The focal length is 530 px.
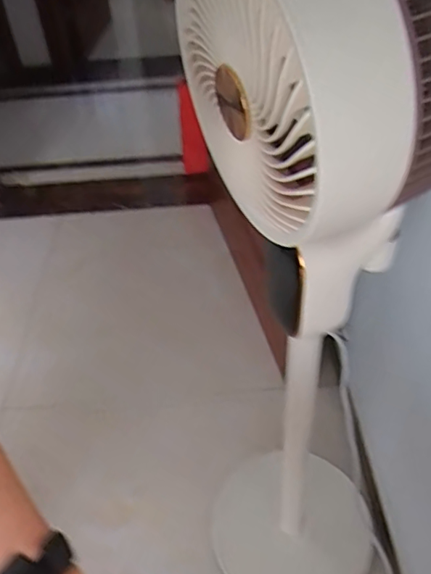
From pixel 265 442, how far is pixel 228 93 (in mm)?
850

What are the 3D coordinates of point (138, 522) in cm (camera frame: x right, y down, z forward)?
(-14.3, 43.6, 100.4)

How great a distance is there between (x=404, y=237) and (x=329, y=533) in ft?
1.791

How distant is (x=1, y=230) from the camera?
1.710 metres

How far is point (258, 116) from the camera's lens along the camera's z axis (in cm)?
39.3

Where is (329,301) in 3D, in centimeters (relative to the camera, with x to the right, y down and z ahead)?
(12.7, 1.6, 59.5)

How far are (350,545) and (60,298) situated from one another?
102.0 centimetres

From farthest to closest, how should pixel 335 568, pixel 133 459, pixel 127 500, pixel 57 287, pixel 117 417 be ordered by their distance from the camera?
1. pixel 57 287
2. pixel 117 417
3. pixel 133 459
4. pixel 127 500
5. pixel 335 568

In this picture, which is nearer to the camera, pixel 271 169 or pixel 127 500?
pixel 271 169

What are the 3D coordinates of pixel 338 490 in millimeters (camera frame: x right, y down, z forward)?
(230, 379, 1002)

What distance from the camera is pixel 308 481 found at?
1.030m

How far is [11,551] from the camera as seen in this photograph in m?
0.325

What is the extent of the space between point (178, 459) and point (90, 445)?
214mm

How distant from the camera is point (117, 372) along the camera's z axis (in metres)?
1.402

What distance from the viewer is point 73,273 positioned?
64.03 inches

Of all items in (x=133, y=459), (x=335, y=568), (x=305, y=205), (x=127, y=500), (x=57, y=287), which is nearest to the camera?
(x=305, y=205)

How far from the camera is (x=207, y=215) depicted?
1.707m

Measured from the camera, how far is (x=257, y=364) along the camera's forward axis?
4.199 feet

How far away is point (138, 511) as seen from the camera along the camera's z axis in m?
1.027

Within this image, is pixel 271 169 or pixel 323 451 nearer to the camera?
pixel 271 169

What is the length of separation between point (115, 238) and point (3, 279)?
35.9 centimetres

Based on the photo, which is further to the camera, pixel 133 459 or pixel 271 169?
pixel 133 459

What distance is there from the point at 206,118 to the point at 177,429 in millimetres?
897
